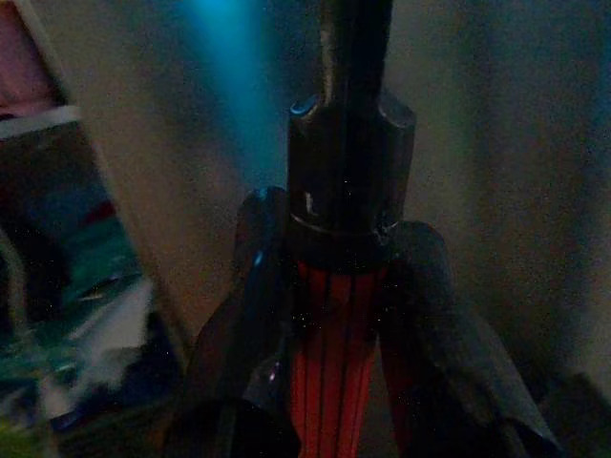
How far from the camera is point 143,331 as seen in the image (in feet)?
1.98

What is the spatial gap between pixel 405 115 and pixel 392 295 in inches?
1.36

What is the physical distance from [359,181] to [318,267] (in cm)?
1.9

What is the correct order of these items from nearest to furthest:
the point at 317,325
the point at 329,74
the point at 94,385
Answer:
the point at 329,74 → the point at 317,325 → the point at 94,385

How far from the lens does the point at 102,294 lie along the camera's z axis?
595mm

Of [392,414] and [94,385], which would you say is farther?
[94,385]

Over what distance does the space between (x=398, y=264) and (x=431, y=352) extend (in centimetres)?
2.1

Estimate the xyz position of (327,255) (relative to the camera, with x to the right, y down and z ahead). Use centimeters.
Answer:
(0.4, 0.5, 7.1)

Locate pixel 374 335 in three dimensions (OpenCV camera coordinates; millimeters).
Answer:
(14, 23, 85)

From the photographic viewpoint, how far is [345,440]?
0.348 ft

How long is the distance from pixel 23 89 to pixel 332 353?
55.2 centimetres

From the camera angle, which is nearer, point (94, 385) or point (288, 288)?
point (288, 288)

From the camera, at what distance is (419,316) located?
0.218 feet

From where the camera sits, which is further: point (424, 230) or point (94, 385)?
point (94, 385)

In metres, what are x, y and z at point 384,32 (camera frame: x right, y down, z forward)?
(0.011, -0.029, 0.058)

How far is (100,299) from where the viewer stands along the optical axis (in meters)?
0.59

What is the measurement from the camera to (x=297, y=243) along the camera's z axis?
74 millimetres

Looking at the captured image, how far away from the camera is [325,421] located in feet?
0.33

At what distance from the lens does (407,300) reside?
2.80 inches

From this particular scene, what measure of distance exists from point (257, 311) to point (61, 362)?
2.070 feet

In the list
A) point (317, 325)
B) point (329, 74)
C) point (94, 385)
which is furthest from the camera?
point (94, 385)

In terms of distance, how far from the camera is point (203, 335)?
64mm
